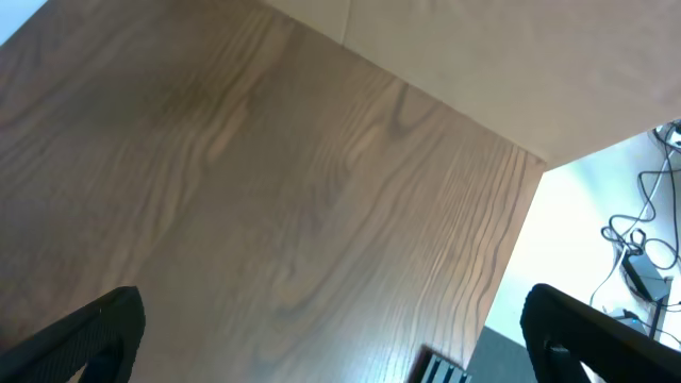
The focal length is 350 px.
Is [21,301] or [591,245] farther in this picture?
[591,245]

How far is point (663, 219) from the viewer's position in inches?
44.50

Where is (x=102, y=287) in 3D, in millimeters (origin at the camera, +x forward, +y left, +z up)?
(439, 302, -126)

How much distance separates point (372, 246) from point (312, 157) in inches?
6.16

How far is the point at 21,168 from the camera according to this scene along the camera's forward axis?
45.9 centimetres

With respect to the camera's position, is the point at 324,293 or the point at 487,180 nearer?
the point at 324,293

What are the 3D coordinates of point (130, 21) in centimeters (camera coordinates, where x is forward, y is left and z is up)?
(52.6, 31.9, 25.9)

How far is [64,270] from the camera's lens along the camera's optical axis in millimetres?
438

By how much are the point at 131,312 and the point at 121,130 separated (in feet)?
1.581

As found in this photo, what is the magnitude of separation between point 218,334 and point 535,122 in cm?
52.5

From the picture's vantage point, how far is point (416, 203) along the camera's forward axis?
20.41 inches

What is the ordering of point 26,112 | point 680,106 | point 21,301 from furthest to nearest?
point 26,112 > point 21,301 > point 680,106

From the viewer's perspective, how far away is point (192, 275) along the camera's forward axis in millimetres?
456

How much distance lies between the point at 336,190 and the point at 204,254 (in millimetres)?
202

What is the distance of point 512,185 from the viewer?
54.4 centimetres

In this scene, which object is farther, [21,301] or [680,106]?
[21,301]

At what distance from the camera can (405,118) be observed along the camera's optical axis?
1.794ft

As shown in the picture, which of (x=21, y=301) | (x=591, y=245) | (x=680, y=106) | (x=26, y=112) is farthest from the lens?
(x=591, y=245)

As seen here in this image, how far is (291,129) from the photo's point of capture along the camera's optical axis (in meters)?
0.520

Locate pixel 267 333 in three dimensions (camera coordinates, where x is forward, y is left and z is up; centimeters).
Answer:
(45.2, 9.2, -18.9)

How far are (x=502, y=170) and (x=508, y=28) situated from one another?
0.758ft

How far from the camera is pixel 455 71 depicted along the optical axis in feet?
1.597

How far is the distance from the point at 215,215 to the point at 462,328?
0.382 m
